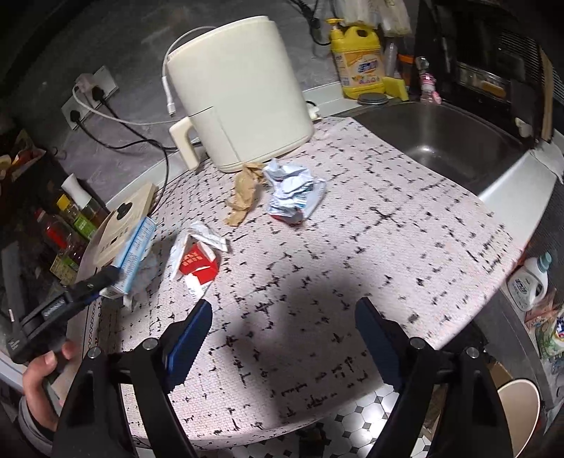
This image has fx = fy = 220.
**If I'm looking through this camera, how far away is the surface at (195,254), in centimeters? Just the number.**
23.4

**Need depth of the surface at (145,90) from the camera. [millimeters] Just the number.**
350

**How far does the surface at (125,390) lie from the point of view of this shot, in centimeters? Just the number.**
17.0

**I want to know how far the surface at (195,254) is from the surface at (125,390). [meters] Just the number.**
0.210

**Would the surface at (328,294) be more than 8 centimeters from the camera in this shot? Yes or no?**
yes

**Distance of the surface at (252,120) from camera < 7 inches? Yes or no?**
no

